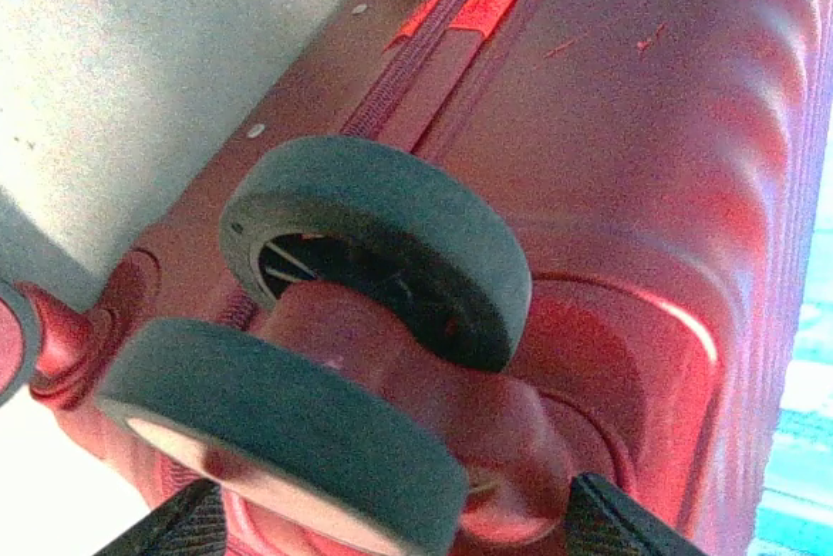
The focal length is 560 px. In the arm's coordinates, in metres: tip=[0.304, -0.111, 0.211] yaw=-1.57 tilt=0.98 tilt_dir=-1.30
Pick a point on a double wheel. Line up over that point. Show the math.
Double wheel: pixel (363, 359)
Spot straight below the gripper: (14, 355)
Offset right in the image: about -0.004 m
Offset up in the image: about 0.027 m
Image right, in the arm's axes = (cos(yaw), sin(yaw)) = (cos(-1.57), sin(-1.57)) = (0.001, -1.000)
Image up, in the arm's axes = (-sin(yaw), cos(yaw)) = (1.000, 0.001)
Move = offset right * image right + offset up * image up = -0.004 * (0.001, -1.000) + 0.027 * (1.000, 0.001) = (0.027, 0.004) m
Target = tip + move = (0.304, -0.111) + (0.027, 0.004) = (0.331, -0.107) m
Distance to move = sqrt(0.027^2 + 0.004^2) = 0.027 m
Lined up to begin with (within 0.02 m)? 0.027 >= 0.02, so no
